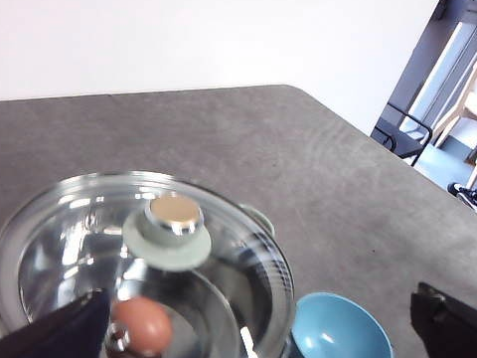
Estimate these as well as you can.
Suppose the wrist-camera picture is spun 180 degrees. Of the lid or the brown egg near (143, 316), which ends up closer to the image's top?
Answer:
the brown egg
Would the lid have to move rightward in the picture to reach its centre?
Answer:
yes
